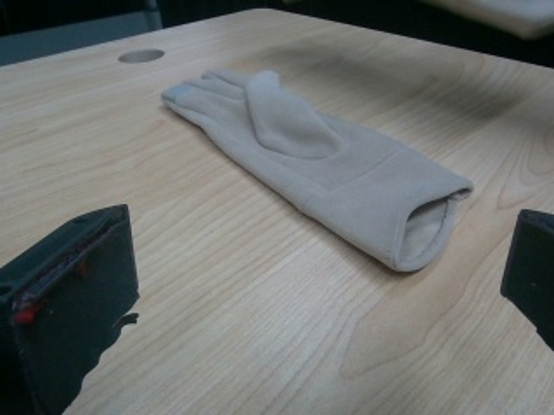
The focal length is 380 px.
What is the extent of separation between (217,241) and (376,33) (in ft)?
1.279

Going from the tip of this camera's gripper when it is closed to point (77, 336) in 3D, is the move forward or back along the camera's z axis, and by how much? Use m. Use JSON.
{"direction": "back", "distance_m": 0.044}

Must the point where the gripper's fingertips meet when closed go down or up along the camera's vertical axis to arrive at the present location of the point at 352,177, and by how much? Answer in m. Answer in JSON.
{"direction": "up", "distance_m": 0.026}

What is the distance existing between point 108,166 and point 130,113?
0.081m

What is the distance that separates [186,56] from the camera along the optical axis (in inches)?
16.28

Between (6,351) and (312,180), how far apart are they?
0.586 ft

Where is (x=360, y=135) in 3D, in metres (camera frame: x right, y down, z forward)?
(0.058, -0.050, 0.260)

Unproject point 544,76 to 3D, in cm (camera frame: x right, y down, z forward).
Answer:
(24.1, -11.8, 33.2)

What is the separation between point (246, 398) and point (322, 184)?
4.98 inches

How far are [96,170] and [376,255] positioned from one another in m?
0.180

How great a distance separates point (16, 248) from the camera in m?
0.186

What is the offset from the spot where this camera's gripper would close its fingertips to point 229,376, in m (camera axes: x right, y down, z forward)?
(-0.028, 0.051, 0.018)

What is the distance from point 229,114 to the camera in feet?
0.928

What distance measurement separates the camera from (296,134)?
0.833 feet

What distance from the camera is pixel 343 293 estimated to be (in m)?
0.158

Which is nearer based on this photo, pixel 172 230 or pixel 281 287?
pixel 281 287

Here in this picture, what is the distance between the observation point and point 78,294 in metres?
0.070

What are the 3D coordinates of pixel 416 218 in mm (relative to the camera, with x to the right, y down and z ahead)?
(72, 6, 192)

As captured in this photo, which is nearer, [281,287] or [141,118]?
[281,287]

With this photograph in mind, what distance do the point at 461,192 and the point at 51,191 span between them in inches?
9.27

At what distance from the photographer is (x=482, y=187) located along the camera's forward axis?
0.211 metres

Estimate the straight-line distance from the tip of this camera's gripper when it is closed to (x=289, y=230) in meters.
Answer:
0.076

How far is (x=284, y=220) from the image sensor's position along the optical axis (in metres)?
0.195

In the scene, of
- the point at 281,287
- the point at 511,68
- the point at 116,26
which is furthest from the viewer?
the point at 116,26

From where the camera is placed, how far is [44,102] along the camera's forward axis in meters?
0.328

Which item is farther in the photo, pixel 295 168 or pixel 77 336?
pixel 295 168

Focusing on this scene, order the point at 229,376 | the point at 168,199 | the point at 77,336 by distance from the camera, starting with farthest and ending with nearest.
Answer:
the point at 168,199, the point at 229,376, the point at 77,336
